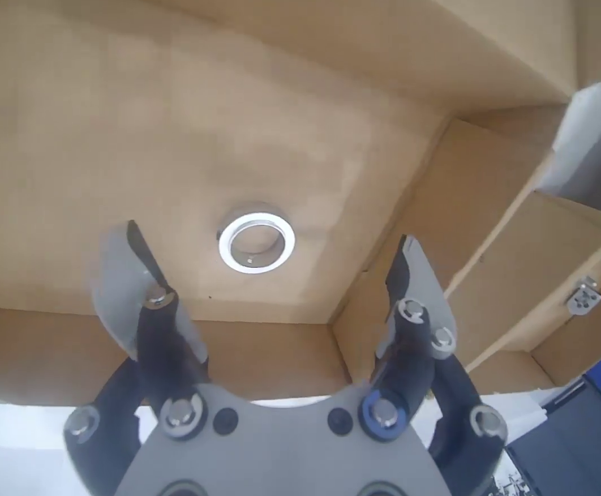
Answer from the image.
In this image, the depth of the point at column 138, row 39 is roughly 10.8 cm.
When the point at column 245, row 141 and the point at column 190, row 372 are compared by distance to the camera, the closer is the point at column 190, row 372.
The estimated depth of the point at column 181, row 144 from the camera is 14.0 cm.
